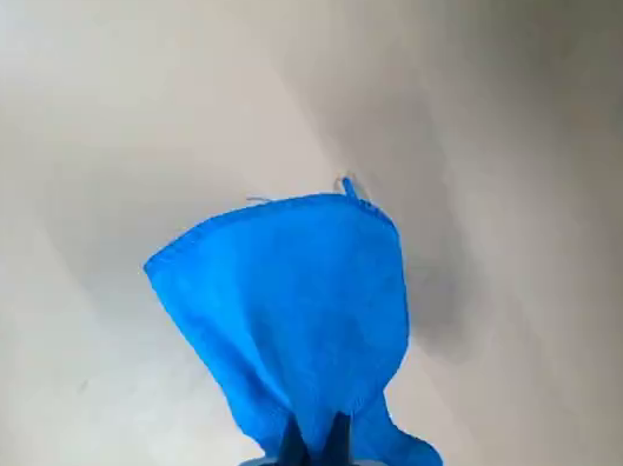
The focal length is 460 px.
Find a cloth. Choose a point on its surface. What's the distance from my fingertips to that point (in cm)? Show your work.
Where the fingertips would meet: at (321, 435), depth ≈ 15.6 cm
Cloth: at (283, 291), depth ≈ 15.6 cm
Ahead = object depth - fingertip depth = 15.6 - 15.6 = 0.0 cm
Right of the fingertips ≈ -1.3 cm
Down from the fingertips ≈ -4.9 cm
Total distance = √(ahead² + right² + down²) = √(0.0² + (-1.3)² + (-4.9)²) = 5.1 cm
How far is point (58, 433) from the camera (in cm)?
30.2
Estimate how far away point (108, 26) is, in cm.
25.5
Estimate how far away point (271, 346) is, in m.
0.151
